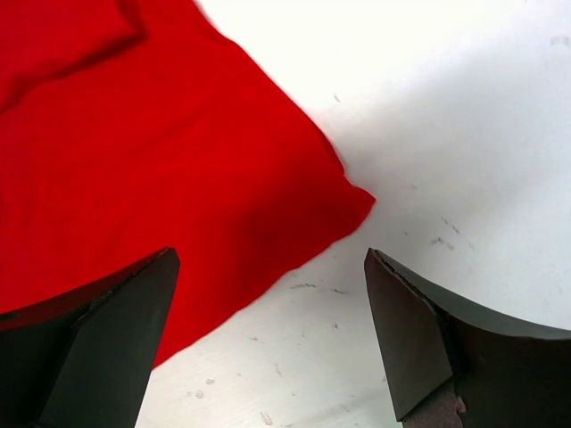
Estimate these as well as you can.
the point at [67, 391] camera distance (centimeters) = 7.5
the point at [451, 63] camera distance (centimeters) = 17.6
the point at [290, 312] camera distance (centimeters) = 22.9
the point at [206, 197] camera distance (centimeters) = 20.4
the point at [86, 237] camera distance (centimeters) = 21.5
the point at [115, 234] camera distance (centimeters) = 21.4
